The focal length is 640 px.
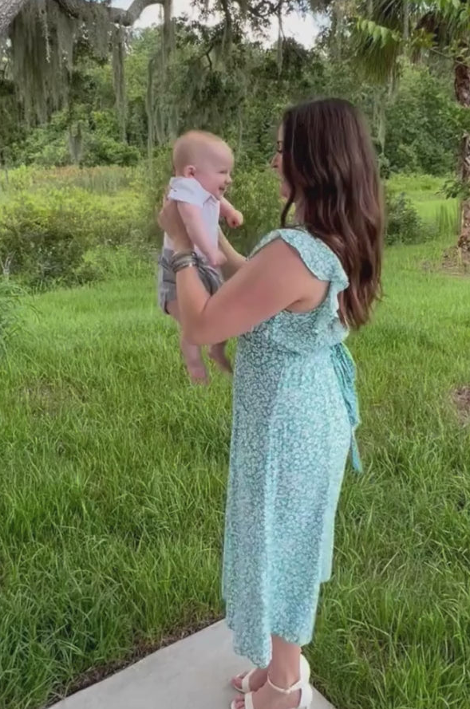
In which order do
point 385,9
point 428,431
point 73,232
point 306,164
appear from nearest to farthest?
point 306,164
point 428,431
point 385,9
point 73,232

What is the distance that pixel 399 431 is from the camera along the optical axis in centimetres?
294

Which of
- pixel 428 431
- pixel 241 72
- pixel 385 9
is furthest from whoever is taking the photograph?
pixel 241 72

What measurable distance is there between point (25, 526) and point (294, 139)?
169 cm

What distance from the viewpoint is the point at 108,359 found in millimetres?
3893

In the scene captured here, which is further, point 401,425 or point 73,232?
point 73,232

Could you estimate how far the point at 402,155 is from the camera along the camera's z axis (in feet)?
55.8

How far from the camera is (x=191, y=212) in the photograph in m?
1.31

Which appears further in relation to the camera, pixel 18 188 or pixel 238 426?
pixel 18 188

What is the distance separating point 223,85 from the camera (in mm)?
8469

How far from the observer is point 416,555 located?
7.12 ft

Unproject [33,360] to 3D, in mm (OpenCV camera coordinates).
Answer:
(-1211, 31, 3845)

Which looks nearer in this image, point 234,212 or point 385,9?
point 234,212

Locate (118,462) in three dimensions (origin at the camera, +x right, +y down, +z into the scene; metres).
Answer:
(-0.48, 0.44, 2.68)

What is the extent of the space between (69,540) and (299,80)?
7941mm

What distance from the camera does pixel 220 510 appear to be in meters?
2.38

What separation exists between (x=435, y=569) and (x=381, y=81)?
20.1 ft

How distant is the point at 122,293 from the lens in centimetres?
736

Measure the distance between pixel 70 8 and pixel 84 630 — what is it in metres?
5.96

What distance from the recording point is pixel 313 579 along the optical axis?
1465 millimetres

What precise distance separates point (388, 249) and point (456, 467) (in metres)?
8.20

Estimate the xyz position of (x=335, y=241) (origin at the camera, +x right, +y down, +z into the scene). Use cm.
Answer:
(20, -22, 122)

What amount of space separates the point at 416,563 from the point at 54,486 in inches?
51.8
